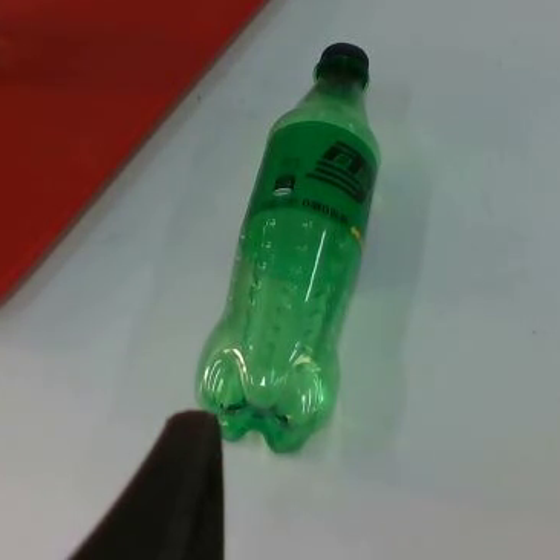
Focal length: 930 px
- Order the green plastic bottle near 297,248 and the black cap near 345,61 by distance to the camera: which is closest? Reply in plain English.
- Looking at the green plastic bottle near 297,248 and the black cap near 345,61, what sits nearer the lens is the green plastic bottle.
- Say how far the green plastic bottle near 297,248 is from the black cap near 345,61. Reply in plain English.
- The real-world distance between the green plastic bottle near 297,248 and the black cap near 345,61 is approximately 15.0 cm.
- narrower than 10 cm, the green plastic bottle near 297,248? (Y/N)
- Y.
